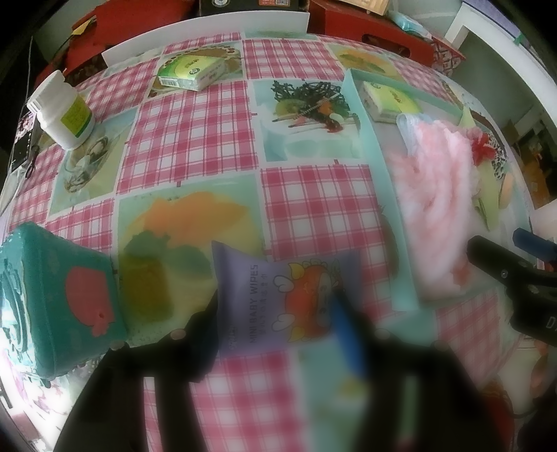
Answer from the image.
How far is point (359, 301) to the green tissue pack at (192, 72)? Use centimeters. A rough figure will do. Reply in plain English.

Best guess: 25 cm.

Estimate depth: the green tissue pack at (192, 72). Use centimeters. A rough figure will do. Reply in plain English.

I'd estimate 15 cm.

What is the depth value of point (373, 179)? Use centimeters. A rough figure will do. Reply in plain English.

Somewhere near 15 cm.

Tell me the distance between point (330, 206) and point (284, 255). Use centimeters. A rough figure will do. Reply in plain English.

Roughly 5 cm in a straight line.

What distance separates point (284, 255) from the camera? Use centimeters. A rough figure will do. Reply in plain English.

I'd say 13 cm.

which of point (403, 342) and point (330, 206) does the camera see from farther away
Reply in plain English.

Point (330, 206) is the farther one.

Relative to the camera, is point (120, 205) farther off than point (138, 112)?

No.

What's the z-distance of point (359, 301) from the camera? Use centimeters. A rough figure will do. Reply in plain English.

Roughly 13 cm from the viewpoint.

